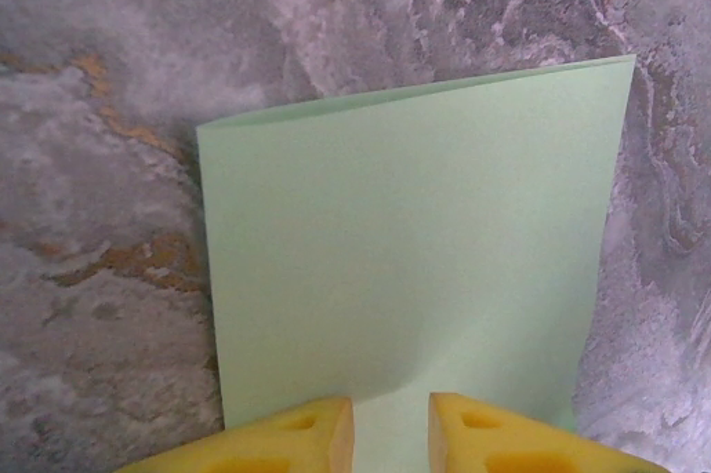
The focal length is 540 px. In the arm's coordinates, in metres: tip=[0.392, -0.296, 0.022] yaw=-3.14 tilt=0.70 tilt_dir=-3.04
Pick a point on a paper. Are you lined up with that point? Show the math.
Paper: at (405, 236)
Spot straight below the gripper: (370, 411)
Error right in the image ≈ 0.007 m
Error up in the image ≈ 0.032 m
Image right, in the arm's axes = (cos(yaw), sin(yaw)) = (cos(-3.14), sin(-3.14)) = (-1.000, -0.002)
Image up, in the arm's axes = (-sin(yaw), cos(yaw)) = (0.002, -1.000)
Move = error right * image right + error up * image up = 0.007 * (-1.000, -0.002) + 0.032 * (0.002, -1.000) = (-0.007, -0.032) m
Goal = tip + move = (0.392, -0.296) + (-0.007, -0.032) = (0.385, -0.328) m
Length of the move = sqrt((-0.007)^2 + (-0.032)^2) = 0.033 m
Lined up (within 0.02 m)? 0.033 >= 0.02, so no
